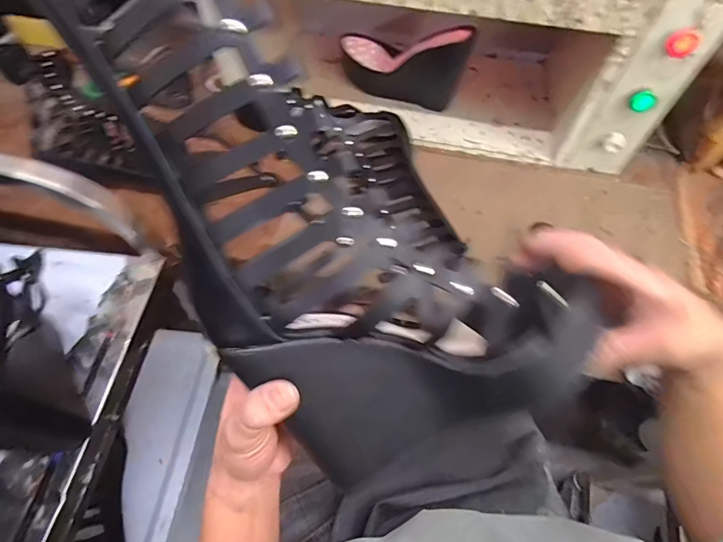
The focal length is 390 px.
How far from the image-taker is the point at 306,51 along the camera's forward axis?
0.762 meters

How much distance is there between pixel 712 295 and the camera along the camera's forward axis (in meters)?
0.526

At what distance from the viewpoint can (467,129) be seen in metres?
0.690

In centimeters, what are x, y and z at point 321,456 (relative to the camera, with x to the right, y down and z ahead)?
(-2.8, 13.1, 27.3)

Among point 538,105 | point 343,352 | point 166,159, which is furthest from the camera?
point 538,105

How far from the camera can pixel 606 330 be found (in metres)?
0.271

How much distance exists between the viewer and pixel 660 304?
0.260 meters

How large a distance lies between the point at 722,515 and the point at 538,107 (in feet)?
2.129

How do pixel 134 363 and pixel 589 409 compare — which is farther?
pixel 589 409

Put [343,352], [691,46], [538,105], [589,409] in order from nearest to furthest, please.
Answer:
1. [343,352]
2. [691,46]
3. [538,105]
4. [589,409]

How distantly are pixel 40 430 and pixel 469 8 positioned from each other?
65.5cm

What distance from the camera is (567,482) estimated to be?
0.927 m

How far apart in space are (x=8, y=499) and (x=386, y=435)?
404 mm

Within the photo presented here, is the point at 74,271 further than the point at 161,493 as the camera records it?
No

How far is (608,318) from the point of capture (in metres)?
0.268

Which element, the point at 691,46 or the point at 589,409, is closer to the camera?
the point at 691,46

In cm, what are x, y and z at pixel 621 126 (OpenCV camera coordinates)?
(38.2, -21.2, 56.8)

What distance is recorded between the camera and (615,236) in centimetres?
59.0

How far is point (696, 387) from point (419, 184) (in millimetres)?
403

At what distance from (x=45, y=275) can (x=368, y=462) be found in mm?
483

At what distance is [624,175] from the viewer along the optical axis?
63.6cm

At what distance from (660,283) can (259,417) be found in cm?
27.5

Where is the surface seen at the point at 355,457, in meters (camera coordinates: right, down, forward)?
(-0.004, 0.135, 0.281)
